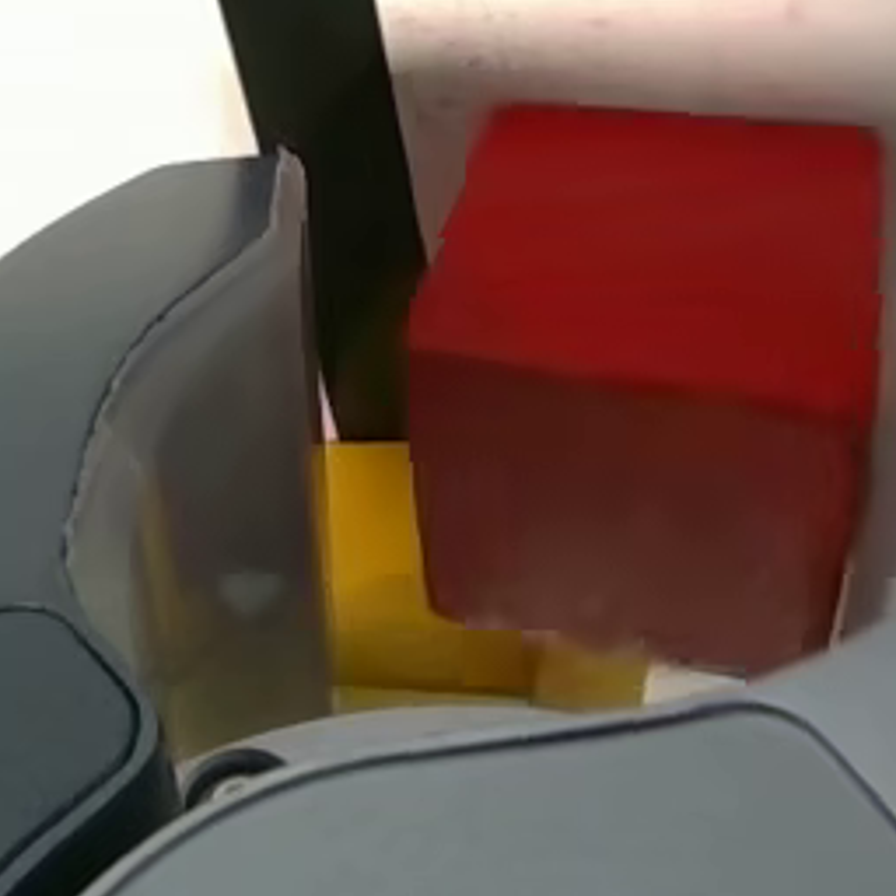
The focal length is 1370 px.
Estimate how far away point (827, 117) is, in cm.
13.7
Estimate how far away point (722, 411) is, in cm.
11.4
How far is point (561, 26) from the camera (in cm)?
14.0
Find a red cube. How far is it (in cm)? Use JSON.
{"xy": [642, 330], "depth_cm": 11.9}
